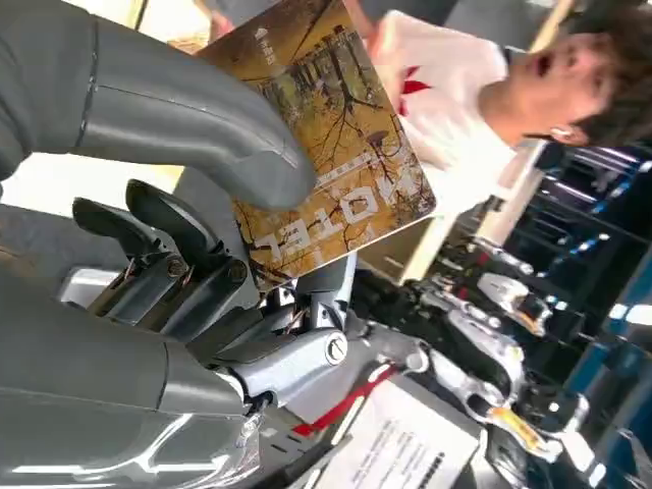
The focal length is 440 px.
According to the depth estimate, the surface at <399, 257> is 242 cm from the camera.
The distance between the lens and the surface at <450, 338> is 180 cm.
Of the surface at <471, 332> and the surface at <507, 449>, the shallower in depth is the surface at <471, 332>.
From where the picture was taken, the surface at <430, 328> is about 182 cm away.
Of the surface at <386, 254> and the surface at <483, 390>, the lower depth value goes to the surface at <483, 390>.
